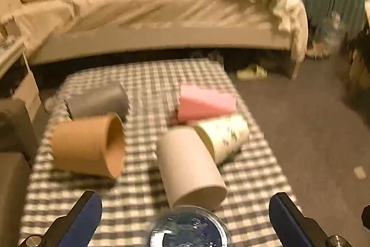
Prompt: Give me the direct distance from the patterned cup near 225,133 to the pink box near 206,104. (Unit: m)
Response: 0.077 m.

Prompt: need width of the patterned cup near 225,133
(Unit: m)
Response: 0.060 m.

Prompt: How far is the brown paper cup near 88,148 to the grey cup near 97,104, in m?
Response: 0.107 m.

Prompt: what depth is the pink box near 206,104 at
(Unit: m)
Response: 0.365 m.

